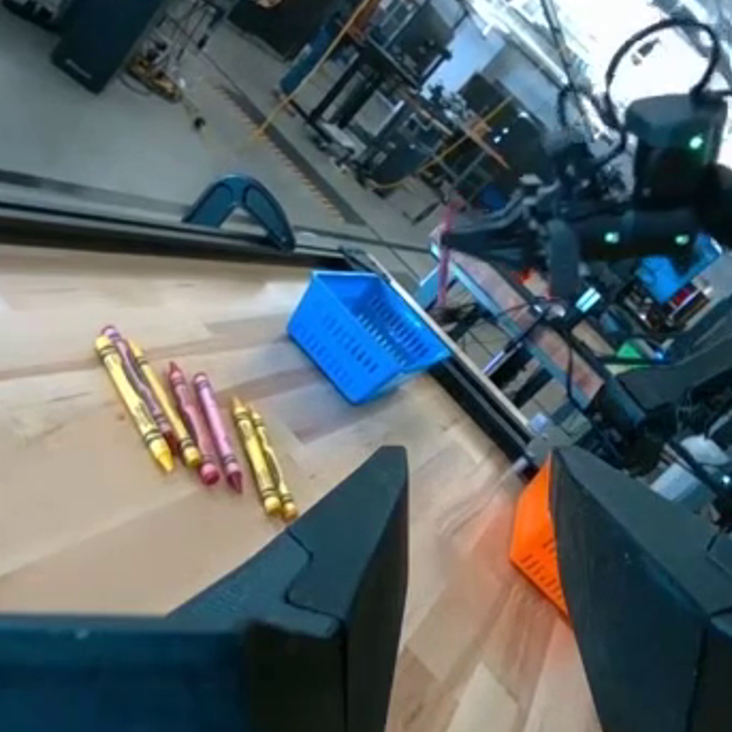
Question: Given the red crayon at (186, 400) and the blue basket at (357, 327), which one is closer to the end-effector's fingertips?
Answer: red crayon

Question: Moving the yellow crayon at (105, 346) horizontally to reach the blue basket at (357, 327): right or left?
Answer: right

Question: Will moving the gripper forward by 0.4 m undershoot the yellow crayon at (105, 346) at the fingertips? Answer yes or no.
Answer: no

